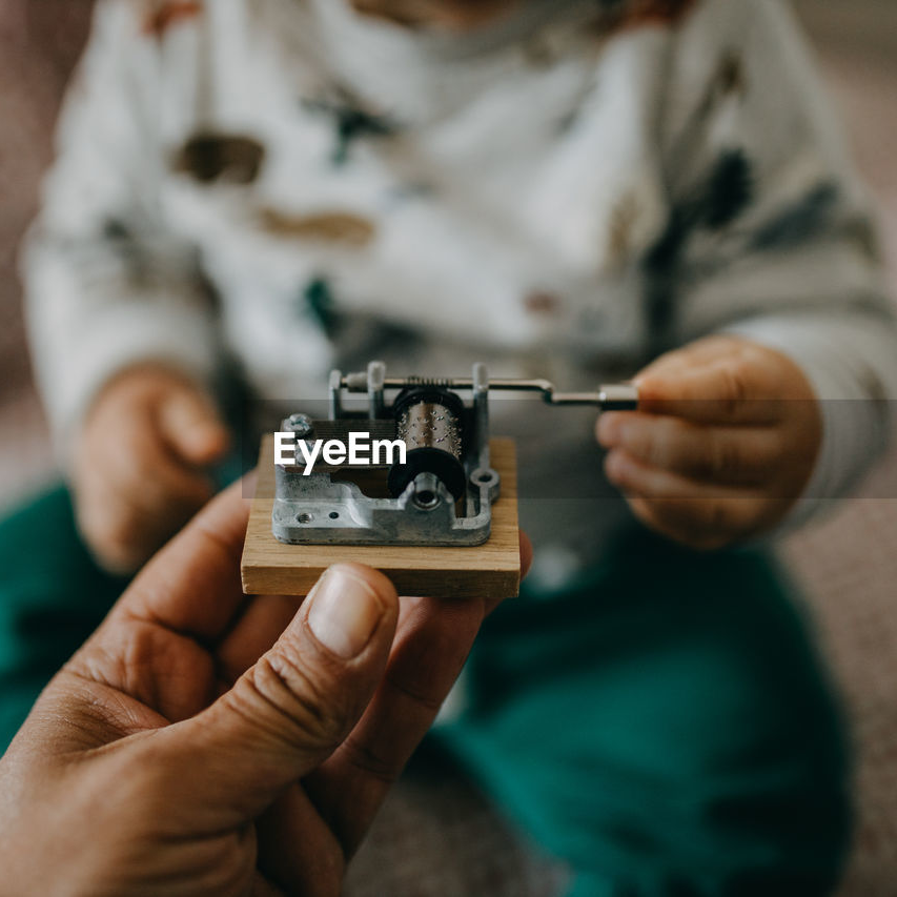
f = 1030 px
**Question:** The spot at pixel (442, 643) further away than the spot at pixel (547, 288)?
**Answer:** no

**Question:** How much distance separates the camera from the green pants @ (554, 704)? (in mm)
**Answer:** 306

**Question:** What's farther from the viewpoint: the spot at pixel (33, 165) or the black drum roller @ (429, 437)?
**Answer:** spot at pixel (33, 165)

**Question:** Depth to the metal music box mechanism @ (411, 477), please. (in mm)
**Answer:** 186

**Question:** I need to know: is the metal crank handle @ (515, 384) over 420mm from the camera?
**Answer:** no

